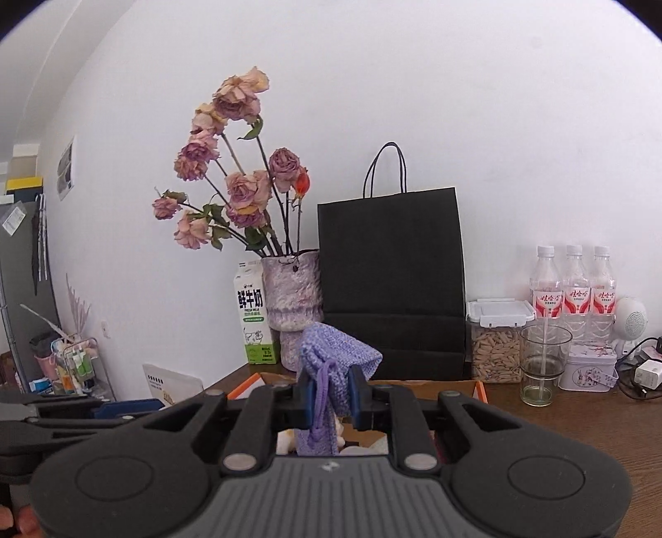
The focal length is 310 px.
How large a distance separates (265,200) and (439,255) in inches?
11.59

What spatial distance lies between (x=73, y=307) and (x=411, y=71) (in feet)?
7.099

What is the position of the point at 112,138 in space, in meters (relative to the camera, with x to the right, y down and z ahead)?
(-0.957, -0.697, 0.948)

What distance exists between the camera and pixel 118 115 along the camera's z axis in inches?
35.73

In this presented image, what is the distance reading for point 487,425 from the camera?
73 millimetres

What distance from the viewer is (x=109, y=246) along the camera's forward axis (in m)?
1.076

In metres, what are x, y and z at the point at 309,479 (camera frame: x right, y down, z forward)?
(-0.004, 0.034, 0.051)

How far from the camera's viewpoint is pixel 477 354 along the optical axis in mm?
459

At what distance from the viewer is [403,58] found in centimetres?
47.7

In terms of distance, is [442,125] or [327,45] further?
[327,45]

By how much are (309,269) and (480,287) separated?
325 mm

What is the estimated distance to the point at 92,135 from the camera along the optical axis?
103.5cm

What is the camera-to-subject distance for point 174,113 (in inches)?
29.96

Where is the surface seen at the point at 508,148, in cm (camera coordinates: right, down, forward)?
(32.2, -27.4, 44.6)

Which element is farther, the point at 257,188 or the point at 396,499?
the point at 257,188

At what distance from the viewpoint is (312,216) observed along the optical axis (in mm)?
644

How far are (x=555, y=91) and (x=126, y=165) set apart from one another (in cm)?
135.4

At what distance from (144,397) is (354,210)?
133.7cm

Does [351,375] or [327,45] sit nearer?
[351,375]

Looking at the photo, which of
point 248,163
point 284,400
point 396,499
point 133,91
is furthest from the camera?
point 133,91

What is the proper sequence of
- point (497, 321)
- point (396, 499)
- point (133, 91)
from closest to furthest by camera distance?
point (396, 499)
point (497, 321)
point (133, 91)

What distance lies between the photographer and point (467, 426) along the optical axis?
0.068 m

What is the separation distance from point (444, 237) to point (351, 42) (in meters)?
0.500
